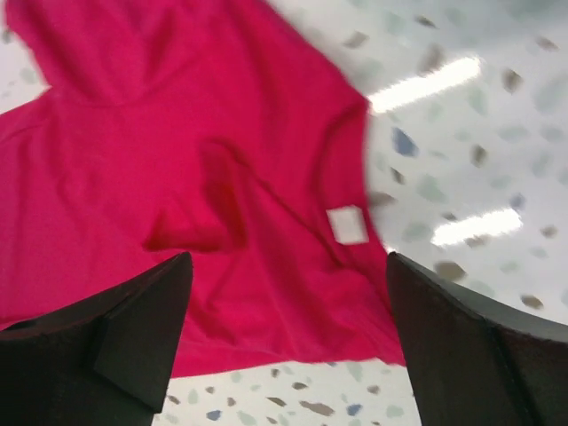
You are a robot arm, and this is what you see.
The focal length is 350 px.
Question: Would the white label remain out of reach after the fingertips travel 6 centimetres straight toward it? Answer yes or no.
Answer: Yes

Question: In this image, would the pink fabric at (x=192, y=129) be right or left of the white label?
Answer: left

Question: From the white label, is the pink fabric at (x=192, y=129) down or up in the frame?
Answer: up

